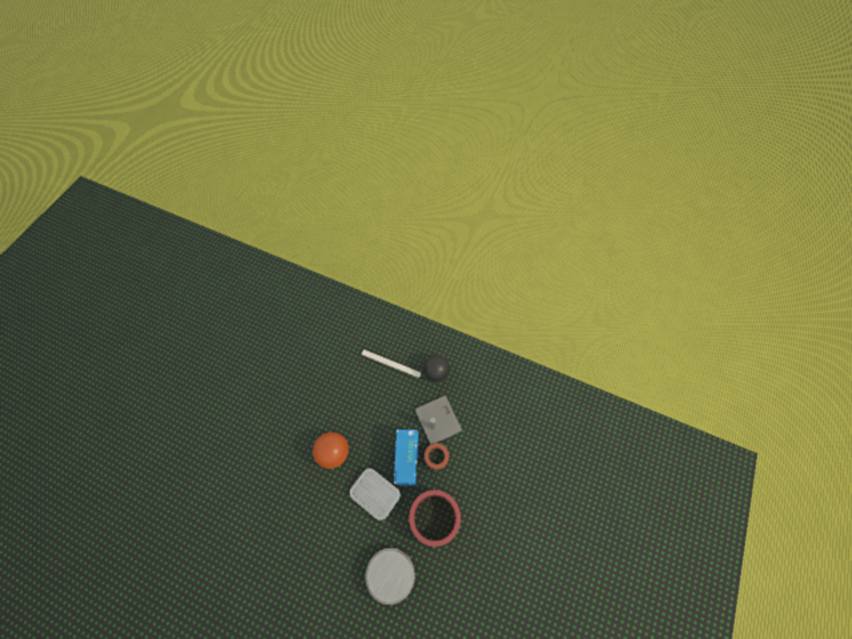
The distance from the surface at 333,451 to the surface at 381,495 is 0.13 m.
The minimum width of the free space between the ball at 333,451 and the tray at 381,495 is 0.04 m.
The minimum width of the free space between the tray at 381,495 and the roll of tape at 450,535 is 0.03 m.
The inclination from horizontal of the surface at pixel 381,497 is 0°.
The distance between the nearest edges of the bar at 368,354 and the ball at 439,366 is 0.01 m.
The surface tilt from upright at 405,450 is 90°.
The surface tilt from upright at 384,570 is 90°.
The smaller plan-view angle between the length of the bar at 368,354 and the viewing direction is 66°.
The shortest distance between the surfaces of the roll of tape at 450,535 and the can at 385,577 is 0.03 m.
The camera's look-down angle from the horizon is 65°.
